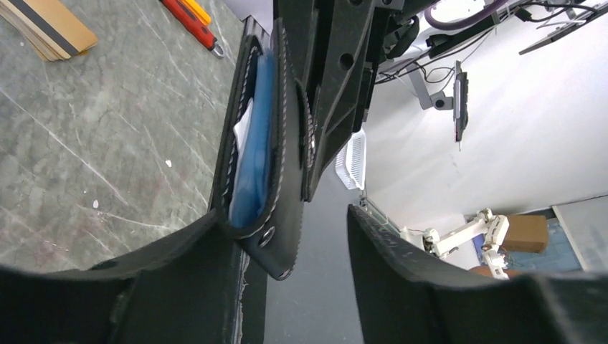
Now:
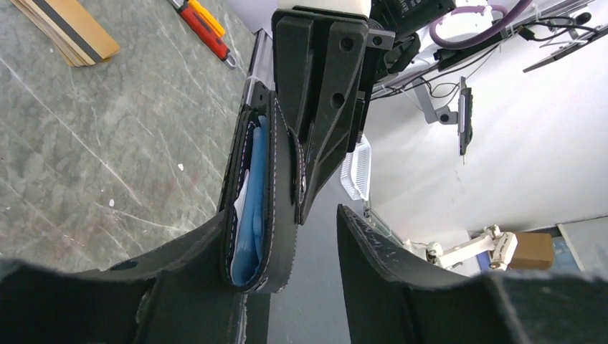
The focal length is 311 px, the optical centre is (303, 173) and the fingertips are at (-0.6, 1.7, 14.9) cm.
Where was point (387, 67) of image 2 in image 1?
[386, 52]
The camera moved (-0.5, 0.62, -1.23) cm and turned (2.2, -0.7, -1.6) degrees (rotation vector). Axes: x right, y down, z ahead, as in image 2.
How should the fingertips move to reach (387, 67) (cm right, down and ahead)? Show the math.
Same point in image 1: (386, 52)
Lens distortion: small
With the camera's turn undone = (386, 52) rotated by (-2.2, 0.7, 1.6) degrees = (392, 68)
Parallax in x = 392 - 387 = 5 px, too small to triangulate
Estimated depth ~ 31.3 cm
Right of the camera ~ 8.6 cm
Down from the camera ~ -10.8 cm
From the fingertips = (right, down, depth) - fingertips = (8.6, -10.8, 31.3) - (-0.6, 1.7, 14.9) = (9.2, -12.5, 16.4) cm
Between the fingers? no
